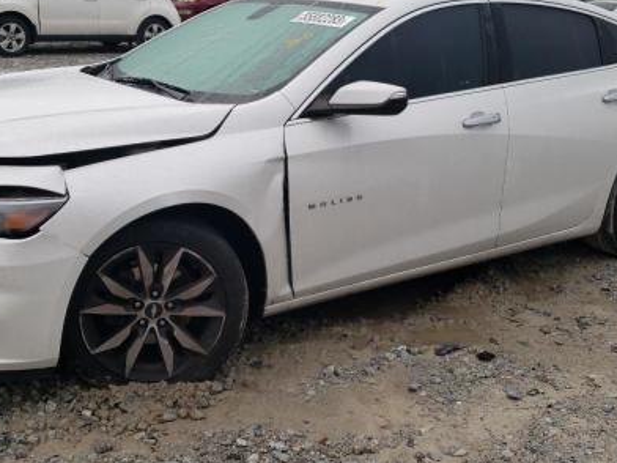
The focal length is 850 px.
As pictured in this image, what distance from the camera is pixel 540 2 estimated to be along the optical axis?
4.69 m

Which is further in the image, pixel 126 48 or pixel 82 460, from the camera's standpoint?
pixel 126 48

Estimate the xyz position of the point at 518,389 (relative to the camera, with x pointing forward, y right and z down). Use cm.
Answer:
(373, 90, 68)

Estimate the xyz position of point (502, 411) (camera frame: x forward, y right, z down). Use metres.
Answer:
(3.53, 0.79, 0.73)

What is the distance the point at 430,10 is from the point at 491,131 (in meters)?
0.66

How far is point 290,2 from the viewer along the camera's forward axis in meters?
4.35

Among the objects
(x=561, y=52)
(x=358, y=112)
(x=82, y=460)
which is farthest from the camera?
(x=561, y=52)

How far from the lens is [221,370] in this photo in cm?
365

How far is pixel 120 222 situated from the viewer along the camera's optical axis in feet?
10.2

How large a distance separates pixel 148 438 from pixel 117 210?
84 cm

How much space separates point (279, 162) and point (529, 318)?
1780mm

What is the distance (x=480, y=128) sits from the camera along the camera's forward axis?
416cm

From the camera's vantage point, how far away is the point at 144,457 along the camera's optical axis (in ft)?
9.98

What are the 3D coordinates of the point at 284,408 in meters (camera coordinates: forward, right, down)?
(3.45, -0.10, 0.71)

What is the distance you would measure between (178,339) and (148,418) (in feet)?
1.08

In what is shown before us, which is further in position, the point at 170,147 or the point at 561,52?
the point at 561,52

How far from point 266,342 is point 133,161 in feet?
4.06

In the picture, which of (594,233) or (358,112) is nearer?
(358,112)

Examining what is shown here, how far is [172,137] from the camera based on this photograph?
3.31 m

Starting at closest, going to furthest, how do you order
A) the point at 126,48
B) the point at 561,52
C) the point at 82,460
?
the point at 82,460, the point at 561,52, the point at 126,48

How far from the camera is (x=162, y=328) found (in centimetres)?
335

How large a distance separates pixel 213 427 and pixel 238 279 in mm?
582

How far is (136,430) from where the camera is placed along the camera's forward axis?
3.17 m
